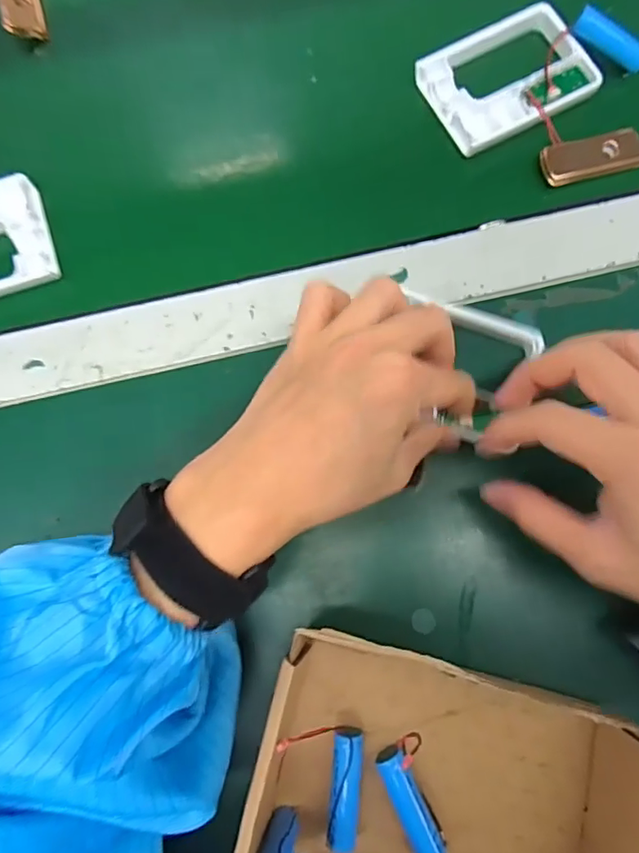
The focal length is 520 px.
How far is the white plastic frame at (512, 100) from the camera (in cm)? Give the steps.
Edge pixels: (434, 114), (578, 42)
Actual size ≈ 9.9 cm
Apparent size = sqrt((578 - 434)^2 + (114 - 42)^2) = 161 px
Depth = focal length * actual size / apparent size = 520 * 9.9 / 161 = 32.0 cm
